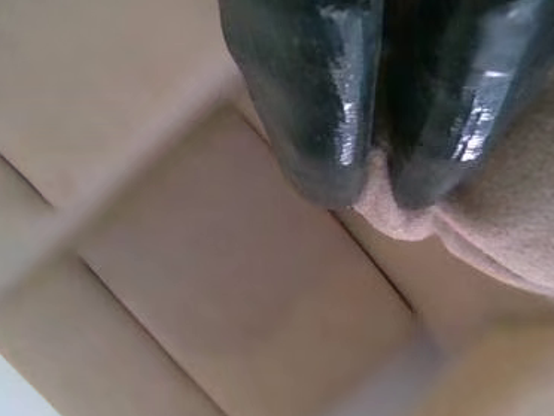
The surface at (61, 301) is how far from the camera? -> 1034 mm.
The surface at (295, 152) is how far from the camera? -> 73 mm.
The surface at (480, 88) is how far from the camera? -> 62 mm.
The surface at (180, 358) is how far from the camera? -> 1064 mm.
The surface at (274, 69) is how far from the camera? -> 63 mm.
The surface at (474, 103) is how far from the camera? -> 64 mm.
